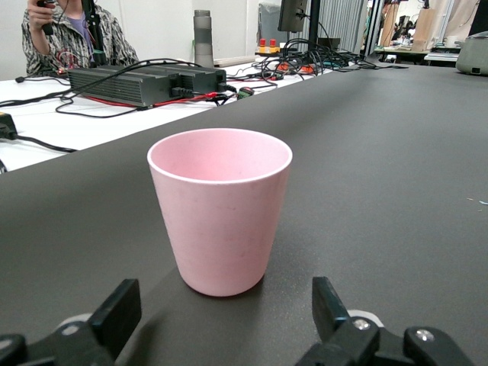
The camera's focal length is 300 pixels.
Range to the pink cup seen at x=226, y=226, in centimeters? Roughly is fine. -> Approximately 14 cm.
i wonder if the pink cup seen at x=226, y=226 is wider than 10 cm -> No.
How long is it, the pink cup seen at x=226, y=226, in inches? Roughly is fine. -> Approximately 4 in.
